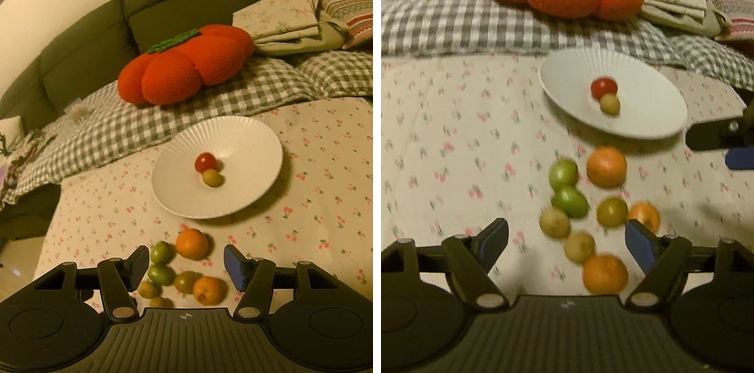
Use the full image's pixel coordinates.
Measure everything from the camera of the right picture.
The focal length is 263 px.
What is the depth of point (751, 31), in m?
0.53
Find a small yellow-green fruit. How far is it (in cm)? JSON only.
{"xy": [610, 104], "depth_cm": 33.4}
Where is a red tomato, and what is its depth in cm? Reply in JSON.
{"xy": [603, 87], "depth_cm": 34.1}
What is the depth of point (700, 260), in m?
0.08
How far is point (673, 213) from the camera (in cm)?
26.2
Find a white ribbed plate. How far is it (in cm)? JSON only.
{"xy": [570, 65], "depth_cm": 37.3}
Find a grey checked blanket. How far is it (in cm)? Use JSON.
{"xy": [447, 20], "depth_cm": 37.1}
